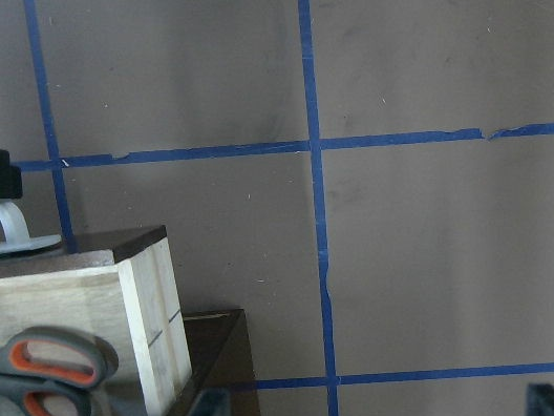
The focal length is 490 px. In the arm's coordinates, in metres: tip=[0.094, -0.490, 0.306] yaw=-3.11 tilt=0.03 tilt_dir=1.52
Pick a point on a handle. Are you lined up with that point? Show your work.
Handle: pixel (85, 371)
Spot straight below the gripper: (353, 235)
Gap right in the picture ≈ -0.184 m
Gap up in the picture ≈ -0.061 m
Picture right, in the arm's axes = (cos(yaw), sin(yaw)) = (cos(-3.11), sin(-3.11)) = (-1.000, -0.032)
Picture up, in the arm's axes = (-sin(yaw), cos(yaw)) = (0.032, -1.000)
Move = gap right × picture right + gap up × picture up = -0.184 × (-1.000, -0.032) + (-0.061) × (0.032, -1.000) = (0.182, 0.067) m
New position = tip + move = (0.094, -0.490) + (0.182, 0.067) = (0.276, -0.423) m
Length of the move = √(0.182² + 0.067²) = 0.194 m
Lined up (within 0.02 m)? 0.194 ≥ 0.02, so no
